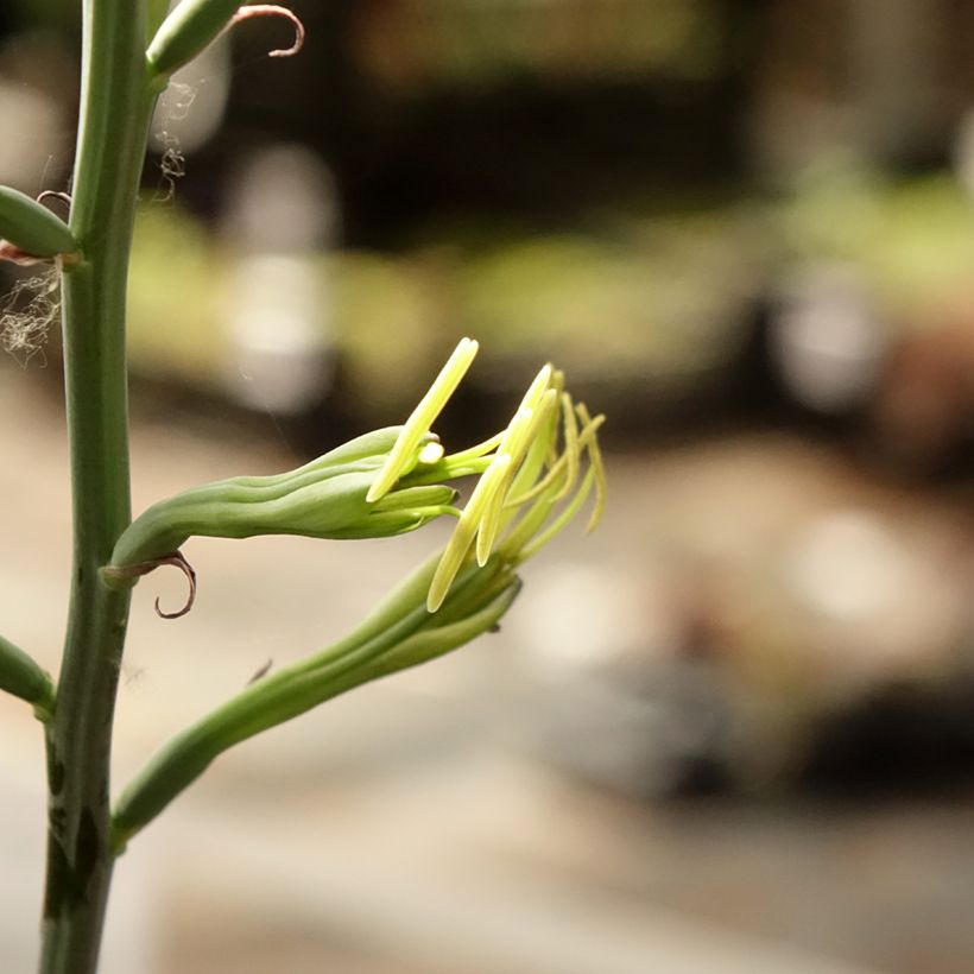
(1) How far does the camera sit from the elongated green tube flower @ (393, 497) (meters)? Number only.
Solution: 0.135
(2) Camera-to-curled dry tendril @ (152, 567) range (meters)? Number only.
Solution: 0.134
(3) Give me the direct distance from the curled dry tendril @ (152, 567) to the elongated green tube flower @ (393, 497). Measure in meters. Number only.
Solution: 0.015
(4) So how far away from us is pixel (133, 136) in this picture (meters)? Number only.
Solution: 0.133
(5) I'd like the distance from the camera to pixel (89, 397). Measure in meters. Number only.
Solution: 0.135
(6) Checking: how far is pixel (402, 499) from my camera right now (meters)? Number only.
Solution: 0.136
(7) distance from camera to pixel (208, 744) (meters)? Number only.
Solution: 0.146
